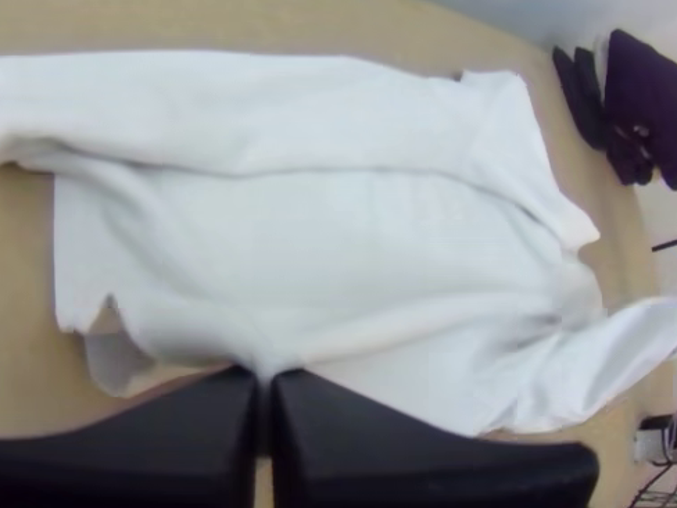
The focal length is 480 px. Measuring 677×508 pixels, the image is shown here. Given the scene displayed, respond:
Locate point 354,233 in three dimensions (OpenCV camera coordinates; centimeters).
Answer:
(1.1, -1.3, 32.0)

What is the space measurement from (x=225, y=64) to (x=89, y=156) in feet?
0.38

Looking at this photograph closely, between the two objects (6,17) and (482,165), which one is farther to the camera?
(482,165)

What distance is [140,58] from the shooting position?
25.9 cm

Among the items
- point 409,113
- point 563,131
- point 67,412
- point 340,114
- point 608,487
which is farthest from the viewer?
point 563,131

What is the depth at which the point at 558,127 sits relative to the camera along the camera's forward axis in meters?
0.66

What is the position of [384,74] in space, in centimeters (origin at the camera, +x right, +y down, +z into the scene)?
(4.4, -15.4, 39.4)

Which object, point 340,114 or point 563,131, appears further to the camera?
point 563,131

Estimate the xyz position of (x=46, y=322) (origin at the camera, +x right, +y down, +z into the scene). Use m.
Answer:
(-0.150, 0.037, 0.214)

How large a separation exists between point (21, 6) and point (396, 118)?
0.29 m

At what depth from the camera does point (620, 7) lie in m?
0.83

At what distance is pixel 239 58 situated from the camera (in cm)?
30.6

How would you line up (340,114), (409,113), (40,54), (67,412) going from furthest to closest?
1. (409,113)
2. (340,114)
3. (40,54)
4. (67,412)

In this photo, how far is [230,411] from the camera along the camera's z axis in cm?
7.2

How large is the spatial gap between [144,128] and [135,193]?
0.124ft

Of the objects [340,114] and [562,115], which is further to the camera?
[562,115]

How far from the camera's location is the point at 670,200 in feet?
5.47

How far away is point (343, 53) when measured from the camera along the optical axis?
40.2cm

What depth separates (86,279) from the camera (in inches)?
8.84

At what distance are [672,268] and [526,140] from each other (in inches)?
51.00

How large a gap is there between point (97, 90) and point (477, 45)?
50.2 cm

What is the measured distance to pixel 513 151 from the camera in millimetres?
472

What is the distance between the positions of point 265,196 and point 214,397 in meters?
0.22
